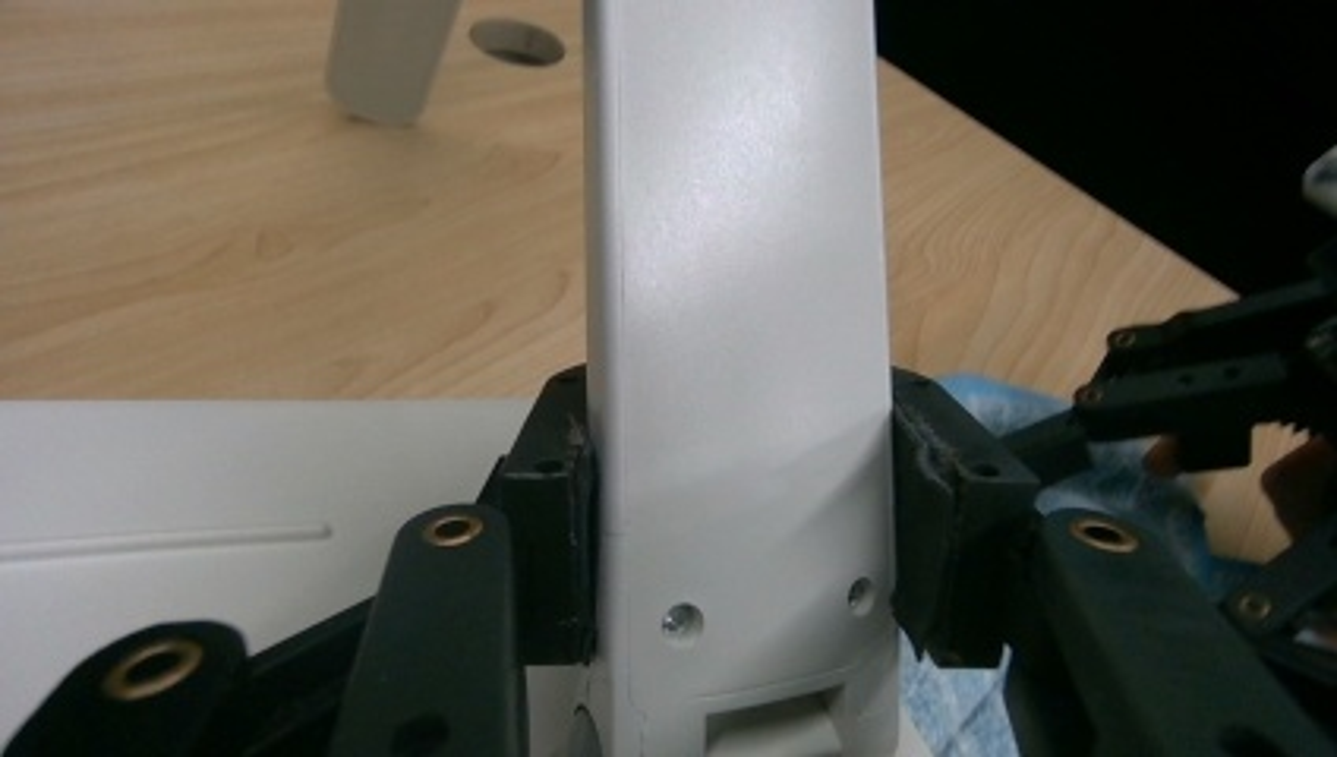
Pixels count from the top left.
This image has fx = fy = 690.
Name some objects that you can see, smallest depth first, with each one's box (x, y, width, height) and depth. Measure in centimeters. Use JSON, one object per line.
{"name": "white plastic panel", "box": [587, 0, 309, 754], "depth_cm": 9.7}
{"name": "white plastic stand", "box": [328, 0, 136, 126], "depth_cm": 25.9}

